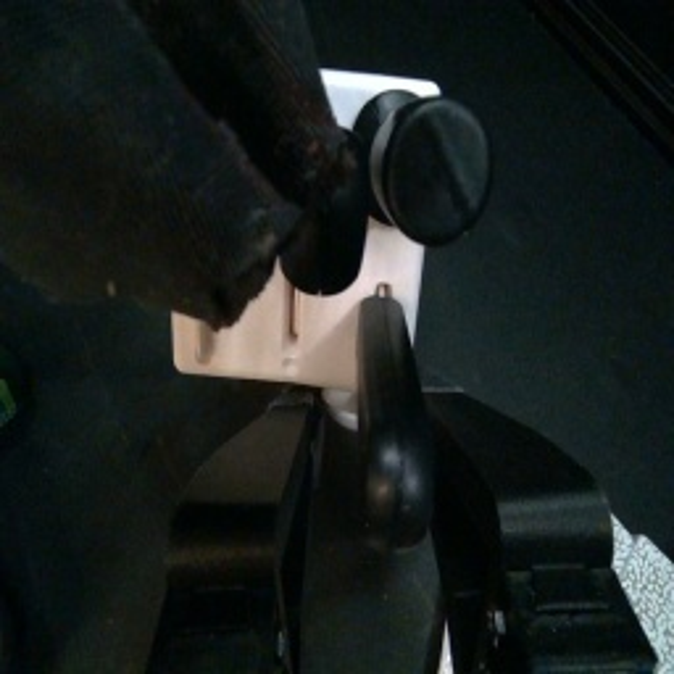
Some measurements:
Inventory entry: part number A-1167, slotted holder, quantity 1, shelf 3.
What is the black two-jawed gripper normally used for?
It is used for grasping and holding objects.
i need the depth for the point at (575, 554)
[cm]
7.1 cm
What's the depth to the point at (267, 340) (cm)?
11.7 cm
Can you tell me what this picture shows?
A black gripper reaches toward a pale slotted piece that has several dark objects on or over it, against a dark background.
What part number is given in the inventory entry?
The part number is A-1167.
Estimate how far the point at (267, 340) lies from the point at (504, 512) in the physical scene. [cm]
7.1 cm
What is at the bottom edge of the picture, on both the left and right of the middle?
Those are the black jaws of a gripper.
